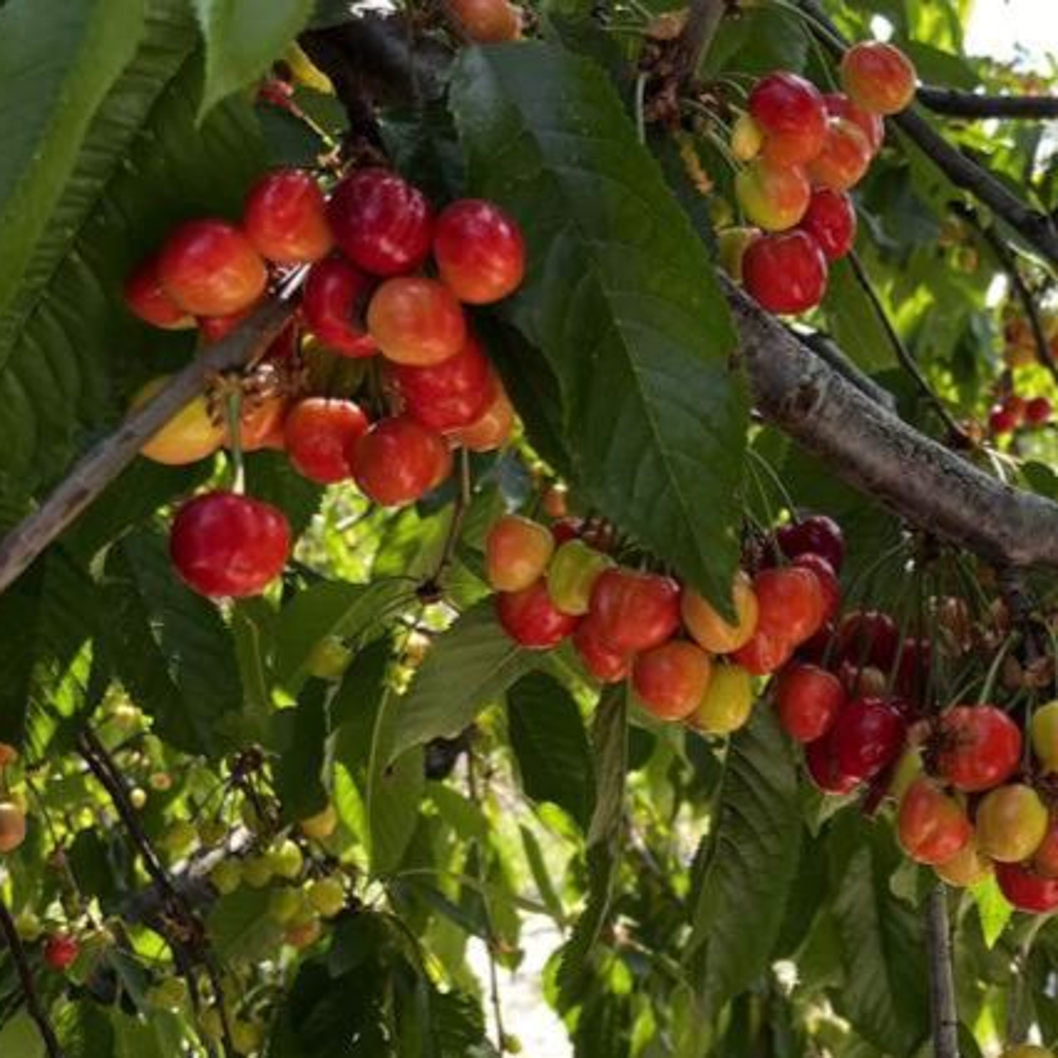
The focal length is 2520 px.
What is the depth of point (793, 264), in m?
0.55
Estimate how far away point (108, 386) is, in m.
0.45
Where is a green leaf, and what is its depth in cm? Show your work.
Pixel: (614, 301)
Edge pixels: (520, 43), (723, 594)
Size in pixels = √((723 − 520)² + (594 − 43)²) = 587 px
Real size ≈ 10.6 cm
Depth = focal length × real size / size in pixels = 2520 × 10.6 / 587 = 45.5 cm
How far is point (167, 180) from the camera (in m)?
0.44
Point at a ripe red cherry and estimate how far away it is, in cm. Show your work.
Pixel: (229, 545)
Edge pixels: (170, 540), (289, 550)
Size in pixels = √((289 − 170)² + (550 − 540)²) = 119 px
Real size ≈ 2.3 cm
Depth = focal length × real size / size in pixels = 2520 × 2.3 / 119 = 48.7 cm
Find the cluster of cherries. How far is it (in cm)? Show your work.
Pixel: (348, 324)
Edge pixels: (185, 577), (463, 199)
Size in pixels = √((463 − 185)² + (577 − 199)²) = 469 px
Real size ≈ 8.4 cm
Depth = focal length × real size / size in pixels = 2520 × 8.4 / 469 = 45.1 cm
